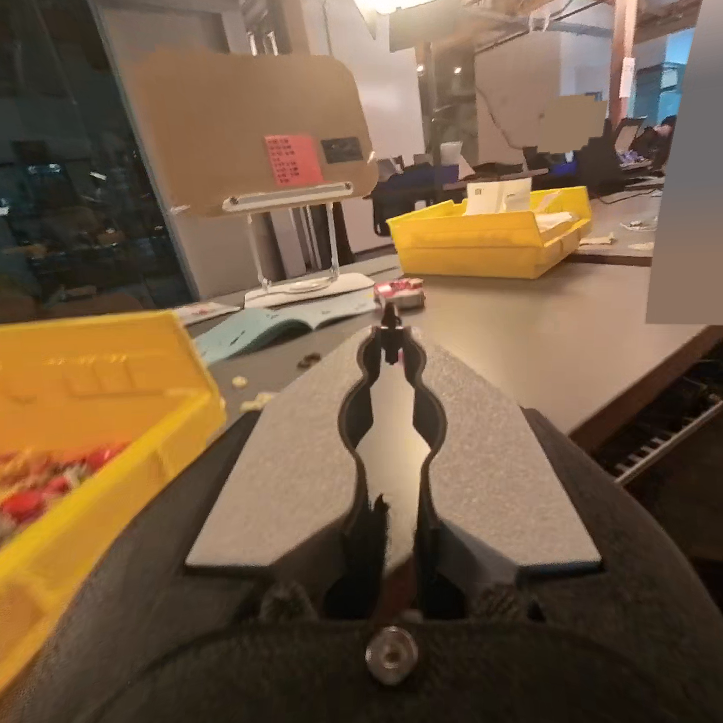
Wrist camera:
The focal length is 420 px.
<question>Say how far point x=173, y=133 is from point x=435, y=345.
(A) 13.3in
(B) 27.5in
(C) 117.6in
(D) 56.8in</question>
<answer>(B) 27.5in</answer>
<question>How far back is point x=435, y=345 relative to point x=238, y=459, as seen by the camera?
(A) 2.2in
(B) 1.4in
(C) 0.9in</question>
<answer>(B) 1.4in</answer>
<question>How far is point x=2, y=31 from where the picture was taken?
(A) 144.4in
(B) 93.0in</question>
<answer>(A) 144.4in</answer>
